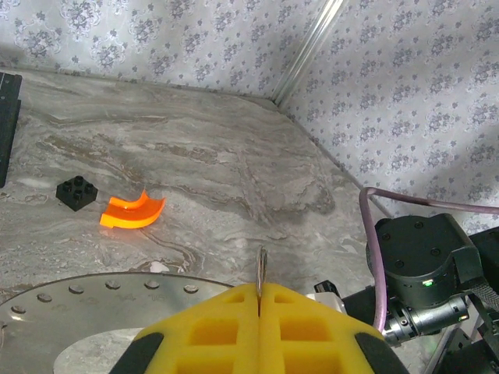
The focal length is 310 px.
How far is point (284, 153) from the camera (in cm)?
72.8
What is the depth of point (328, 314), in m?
0.071
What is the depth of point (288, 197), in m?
0.598
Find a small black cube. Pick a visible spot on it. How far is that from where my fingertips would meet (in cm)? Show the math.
Where the fingertips would meet: at (257, 302), depth ≈ 9.3 cm
Small black cube: at (76, 192), depth ≈ 35.5 cm
Forward = object depth − fingertip depth = 35.5 − 9.3 = 26.2 cm
Right of the fingertips ≈ -20.8 cm
Down from the fingertips ≈ -2.9 cm
Total distance = √(forward² + right² + down²) = √(26.2² + (-20.8)² + (-2.9)²) = 33.6 cm
